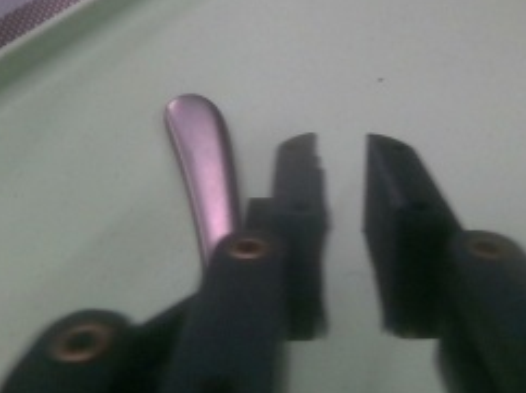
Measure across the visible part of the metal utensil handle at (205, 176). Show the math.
Actual span ≈ 1.5 cm
Opposite edges: (186, 182), (232, 170)
Apparent span = sqrt((232 - 186)^2 + (182 - 170)^2) = 48 px
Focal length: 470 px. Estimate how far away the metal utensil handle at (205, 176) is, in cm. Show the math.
Depth = focal length * actual span / apparent span = 470 * 1.5 / 48 = 14.7 cm
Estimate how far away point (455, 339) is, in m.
0.07
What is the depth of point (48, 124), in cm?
14.8
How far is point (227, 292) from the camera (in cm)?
6.5
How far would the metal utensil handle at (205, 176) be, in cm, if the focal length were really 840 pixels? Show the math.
Depth = focal length * actual span / apparent span = 840 * 1.5 / 48 = 26.2 cm
